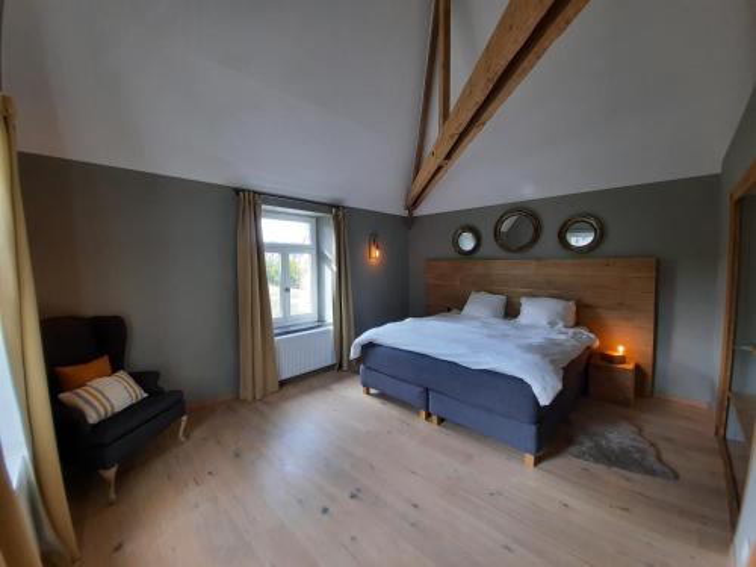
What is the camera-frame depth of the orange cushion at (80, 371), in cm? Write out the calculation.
Opposite edges: (58, 380), (111, 366)
True span parallel to the image plane ≈ 36.1 cm
Span in the image = √((111 − 58)² + (380 − 366)²) = 55 px
Focal length ≈ 310 px
Distance from the camera = focal length × true span / span in the image = 310 × 36.1 / 55 = 203.5 cm
